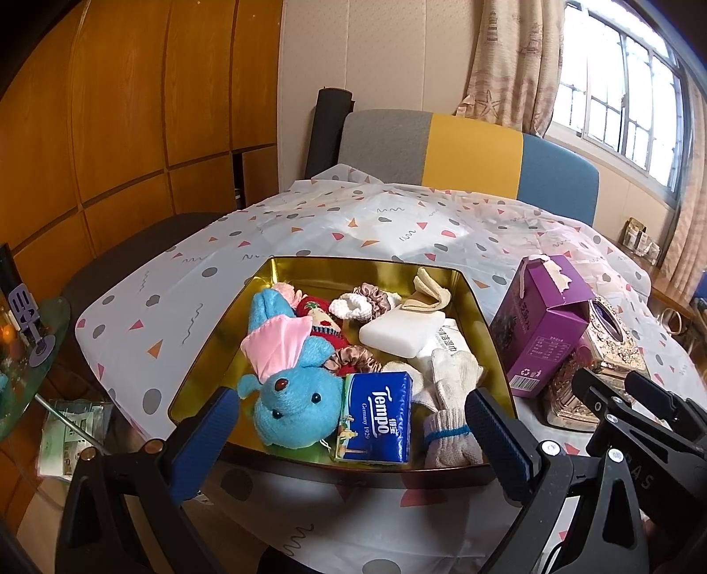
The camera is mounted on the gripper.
Question: What distance is there between the folded beige cloth near [431, 292] and the blue Tempo tissue pack near [376, 415]?
A: 29.9 centimeters
B: 61.3 centimeters
C: 7.1 centimeters
D: 14.6 centimeters
Answer: D

Question: the depth at the folded beige cloth near [431, 292]?
A: 96.9 centimeters
B: 51.8 centimeters
C: 27.7 centimeters
D: 181.5 centimeters
Answer: C

Question: Which one is deeper in the image, the shallow gold metal tin near [471, 315] or the blue Tempo tissue pack near [376, 415]?
A: the shallow gold metal tin
B: the blue Tempo tissue pack
Answer: A

Question: Pixel [309, 138] to the white knitted gloves near [451, 398], how far?
A: 148.9 centimeters
B: 75.0 centimeters
Answer: A

Question: Ranking pixel [227, 194] and the white knitted gloves near [451, 398] by distance from the camera, which comes out farther?
A: pixel [227, 194]
B: the white knitted gloves near [451, 398]
Answer: A

Question: Can you estimate how far the shallow gold metal tin near [471, 315] is from pixel [224, 111]?
A: 127.5 centimeters
B: 222.7 centimeters
C: 41.8 centimeters
D: 73.1 centimeters
Answer: A

Question: Please report the distance between the lens and pixel [152, 193].
A: 136.3 centimeters
B: 256.7 centimeters
C: 38.4 centimeters
D: 72.3 centimeters
Answer: D

